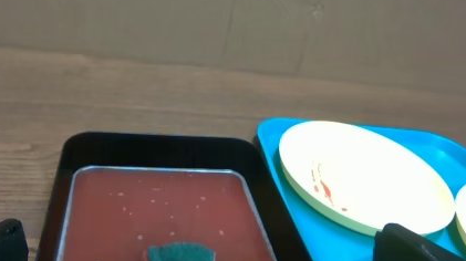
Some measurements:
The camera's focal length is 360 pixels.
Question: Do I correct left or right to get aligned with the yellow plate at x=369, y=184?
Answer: right

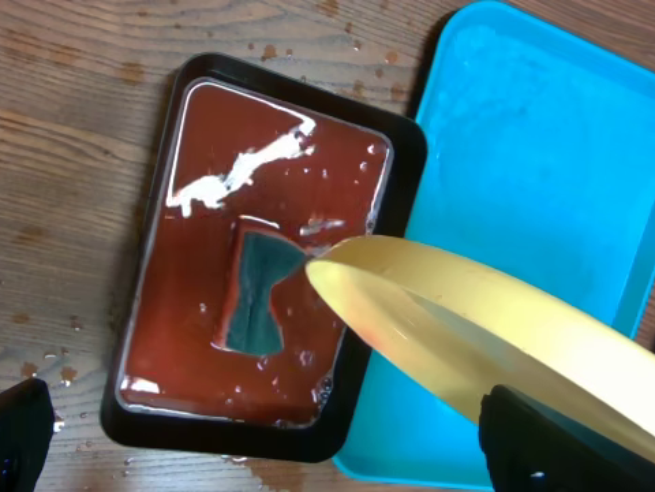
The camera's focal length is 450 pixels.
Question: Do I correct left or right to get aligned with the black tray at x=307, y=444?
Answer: right

